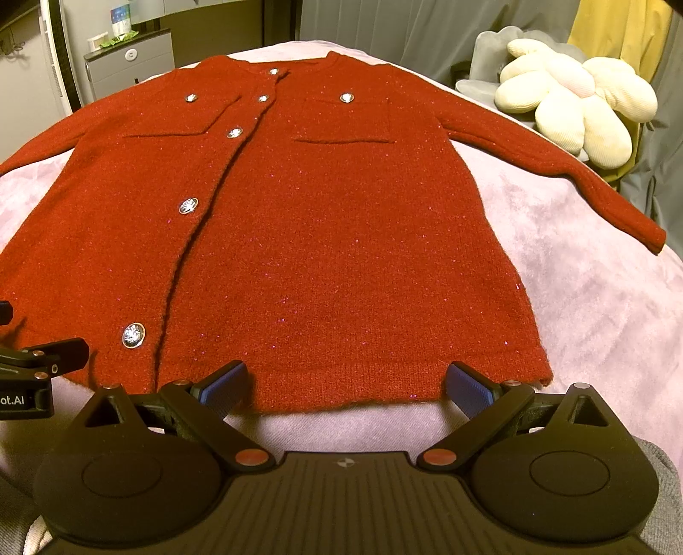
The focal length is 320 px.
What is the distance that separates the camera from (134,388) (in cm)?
14.7

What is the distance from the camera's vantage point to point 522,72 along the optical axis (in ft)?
2.124

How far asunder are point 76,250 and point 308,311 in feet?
0.693

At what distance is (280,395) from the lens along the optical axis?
161 millimetres

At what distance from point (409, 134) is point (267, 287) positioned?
0.242 m

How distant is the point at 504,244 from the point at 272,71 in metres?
0.429

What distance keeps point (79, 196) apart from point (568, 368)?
1.532 feet

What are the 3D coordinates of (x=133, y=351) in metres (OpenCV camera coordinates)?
(-0.130, 0.037, 0.161)

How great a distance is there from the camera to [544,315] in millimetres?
212

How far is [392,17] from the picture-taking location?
969 millimetres

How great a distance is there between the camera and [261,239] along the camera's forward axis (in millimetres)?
221

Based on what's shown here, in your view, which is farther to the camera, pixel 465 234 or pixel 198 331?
pixel 465 234

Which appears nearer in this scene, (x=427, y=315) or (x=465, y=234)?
(x=427, y=315)

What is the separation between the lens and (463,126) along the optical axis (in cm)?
36.0

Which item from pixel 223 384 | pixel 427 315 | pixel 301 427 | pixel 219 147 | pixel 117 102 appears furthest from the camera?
pixel 117 102

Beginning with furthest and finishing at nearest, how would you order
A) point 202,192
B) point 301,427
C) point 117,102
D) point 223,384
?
point 117,102 > point 202,192 > point 301,427 > point 223,384

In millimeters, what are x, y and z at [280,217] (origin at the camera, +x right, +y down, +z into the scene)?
(-50, -55, 235)

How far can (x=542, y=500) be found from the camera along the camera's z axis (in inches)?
1.57

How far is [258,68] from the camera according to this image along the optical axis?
1.365 feet

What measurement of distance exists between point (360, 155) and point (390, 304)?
0.168 metres

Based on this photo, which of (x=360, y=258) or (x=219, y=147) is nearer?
(x=360, y=258)

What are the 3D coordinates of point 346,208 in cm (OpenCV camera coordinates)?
(0.0, -6.5, 24.7)

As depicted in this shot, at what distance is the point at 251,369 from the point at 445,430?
0.114 meters
